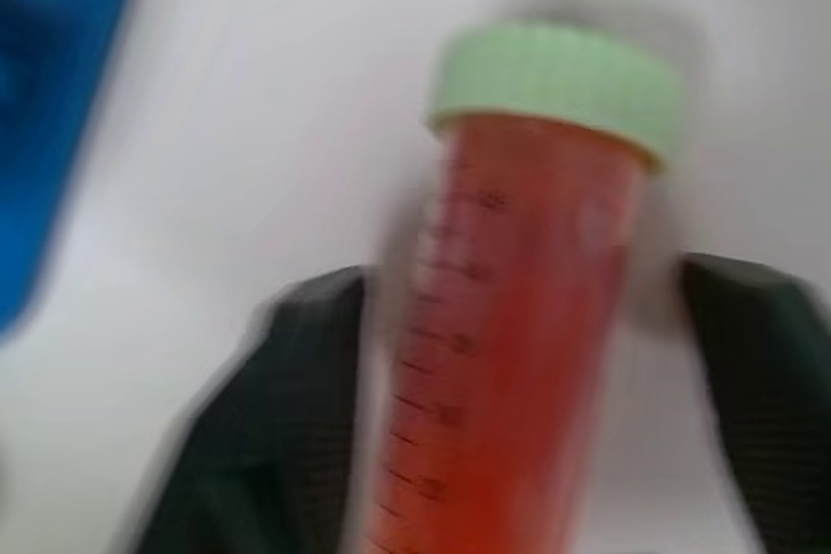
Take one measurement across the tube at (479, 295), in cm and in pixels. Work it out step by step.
Real size ≈ 2.8 cm
Edge pixels: (406, 282), (615, 320)
Size in the image = √((615 - 406)² + (320 - 282)²) = 212 px
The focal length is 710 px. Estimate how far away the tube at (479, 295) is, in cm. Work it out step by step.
Distance = focal length × real size / size in the image = 710 × 2.8 / 212 = 9.4 cm
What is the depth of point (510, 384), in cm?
8.9
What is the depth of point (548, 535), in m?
0.093
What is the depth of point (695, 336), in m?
0.100
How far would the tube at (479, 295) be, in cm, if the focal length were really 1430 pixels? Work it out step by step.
Distance = focal length × real size / size in the image = 1430 × 2.8 / 212 = 18.9 cm
